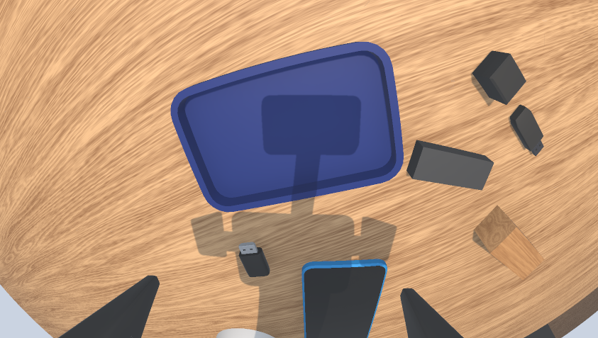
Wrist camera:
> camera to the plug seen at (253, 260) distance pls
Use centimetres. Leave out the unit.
21.8
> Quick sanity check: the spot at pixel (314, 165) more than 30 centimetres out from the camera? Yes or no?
No
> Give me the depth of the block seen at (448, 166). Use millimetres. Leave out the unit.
171
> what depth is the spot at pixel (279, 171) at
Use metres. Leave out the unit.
0.189
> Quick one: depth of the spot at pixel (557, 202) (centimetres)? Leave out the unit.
19.9
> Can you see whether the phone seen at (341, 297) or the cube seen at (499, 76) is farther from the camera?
phone
